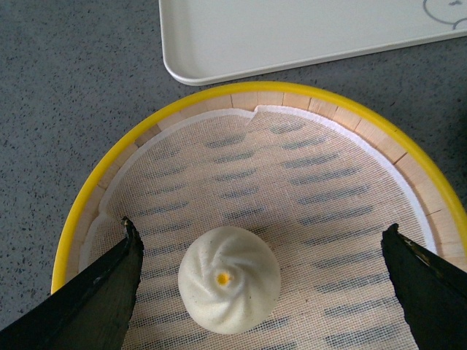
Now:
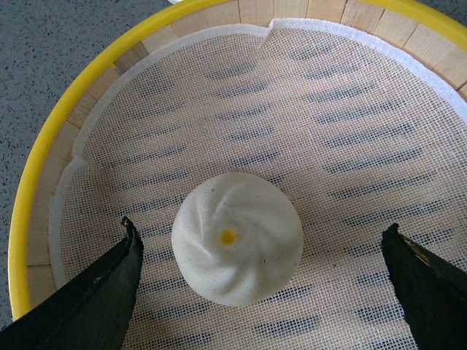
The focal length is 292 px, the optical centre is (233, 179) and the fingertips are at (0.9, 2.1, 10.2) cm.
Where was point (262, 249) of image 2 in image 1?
[249, 288]
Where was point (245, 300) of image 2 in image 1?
[236, 329]
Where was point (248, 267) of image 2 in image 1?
[238, 302]
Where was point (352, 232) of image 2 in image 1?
[320, 273]
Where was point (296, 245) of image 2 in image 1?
[275, 284]
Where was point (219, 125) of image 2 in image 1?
[215, 185]
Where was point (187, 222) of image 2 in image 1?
[191, 267]
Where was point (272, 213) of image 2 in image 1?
[256, 259]
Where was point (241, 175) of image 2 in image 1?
[233, 229]
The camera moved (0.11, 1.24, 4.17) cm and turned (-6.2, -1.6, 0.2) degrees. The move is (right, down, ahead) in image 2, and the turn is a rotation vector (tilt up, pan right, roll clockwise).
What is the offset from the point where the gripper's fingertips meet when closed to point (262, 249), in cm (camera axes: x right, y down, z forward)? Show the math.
Match in image 1: (249, 288)
Lens distortion: small
Corrected for the turn = (249, 288) rotated by (6.2, 1.6, -0.2) degrees = (257, 253)
Shift in x = 257 − 262 = -5 px, too small to triangulate
Estimated depth ≈ 11.2 cm
Right of the camera = (x − centre x) × depth ÷ focal length = (262 − 233) × 11.2 ÷ 292 = 1.1 cm
Down from the camera = (y − centre y) × depth ÷ focal length = (249 − 179) × 11.2 ÷ 292 = 2.7 cm
From the fingertips = (right, down, depth) − fingertips = (1.1, 2.7, 11.2) − (0.9, 2.1, 10.2) = (0.2, 0.6, 1.0) cm
Is that point where the fingertips would close? maybe
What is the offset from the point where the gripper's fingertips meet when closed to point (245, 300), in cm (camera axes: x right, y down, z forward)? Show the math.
Match in image 1: (236, 329)
Lens distortion: small, but the shift is too small to rely on once the turn is undone
Estimated depth ≈ 11.4 cm
Right of the camera = (x − centre x) × depth ÷ focal length = (245 − 233) × 11.4 ÷ 292 = 0.5 cm
Down from the camera = (y − centre y) × depth ÷ focal length = (300 − 179) × 11.4 ÷ 292 = 4.7 cm
From the fingertips = (right, down, depth) − fingertips = (0.5, 4.7, 11.4) − (0.9, 2.1, 10.2) = (-0.4, 2.6, 1.2) cm
Is that point where the fingertips would close? no
